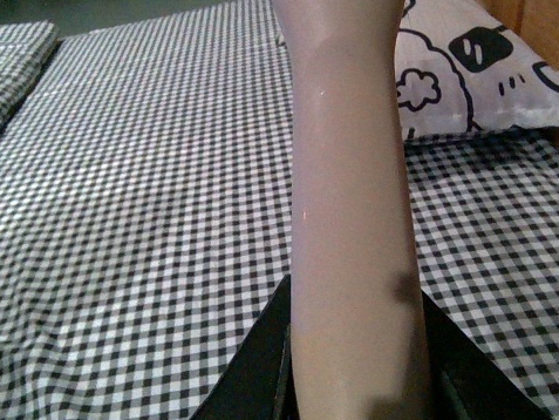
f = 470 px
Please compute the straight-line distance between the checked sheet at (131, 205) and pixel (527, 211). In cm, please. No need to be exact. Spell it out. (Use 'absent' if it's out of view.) fifty-eight centimetres
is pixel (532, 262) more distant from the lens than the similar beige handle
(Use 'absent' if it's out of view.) yes
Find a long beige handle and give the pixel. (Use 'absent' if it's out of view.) (348, 173)
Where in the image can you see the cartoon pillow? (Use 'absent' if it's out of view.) (465, 59)
